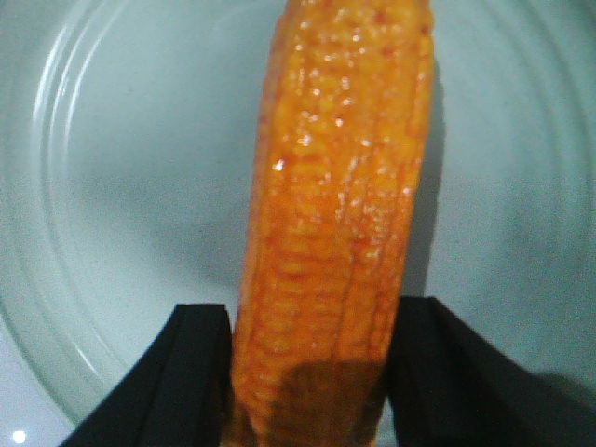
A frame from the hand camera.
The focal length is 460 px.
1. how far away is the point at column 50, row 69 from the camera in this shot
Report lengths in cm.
I'd say 15.2 centimeters.
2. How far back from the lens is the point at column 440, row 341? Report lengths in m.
0.095 meters.
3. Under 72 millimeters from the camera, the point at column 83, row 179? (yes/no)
no
